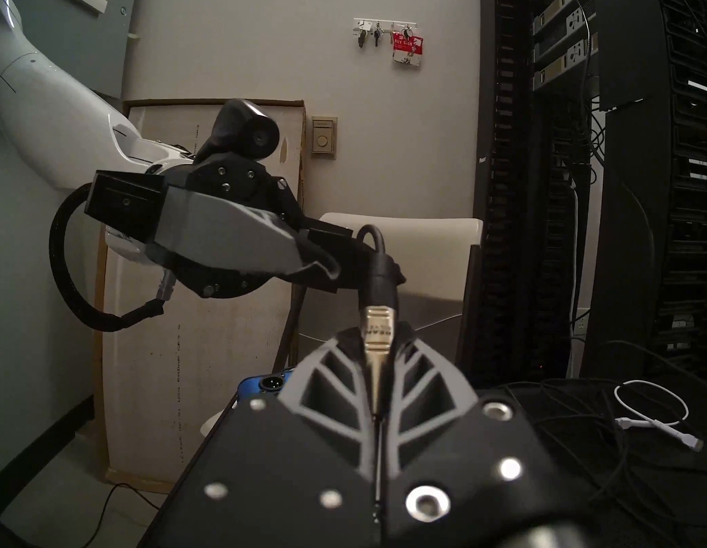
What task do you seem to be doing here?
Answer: Handling a cable connector
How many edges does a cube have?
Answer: Twelve
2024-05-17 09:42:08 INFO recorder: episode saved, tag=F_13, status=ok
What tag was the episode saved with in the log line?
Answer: F_13
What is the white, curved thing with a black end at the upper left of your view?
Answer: It is another robot arm with a gripper on its end.
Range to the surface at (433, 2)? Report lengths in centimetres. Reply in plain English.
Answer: That's 99.6 cm.
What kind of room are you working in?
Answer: A room with equipment racks
